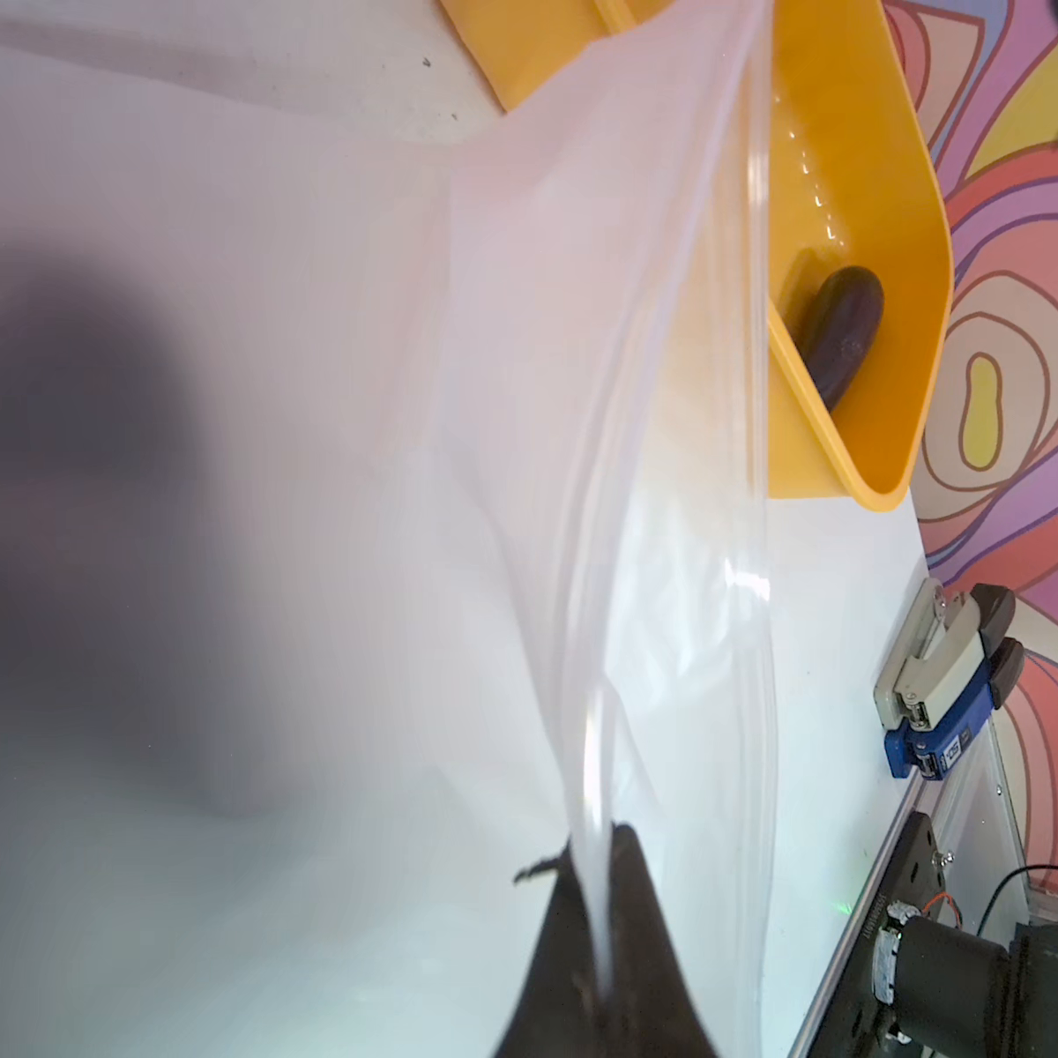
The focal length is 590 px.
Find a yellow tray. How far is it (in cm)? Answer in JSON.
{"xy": [853, 185], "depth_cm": 38.2}
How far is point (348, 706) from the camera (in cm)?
16.7
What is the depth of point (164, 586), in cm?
14.0
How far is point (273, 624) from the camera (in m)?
0.155
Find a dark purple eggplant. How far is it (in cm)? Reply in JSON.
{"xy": [847, 310], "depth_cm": 35.1}
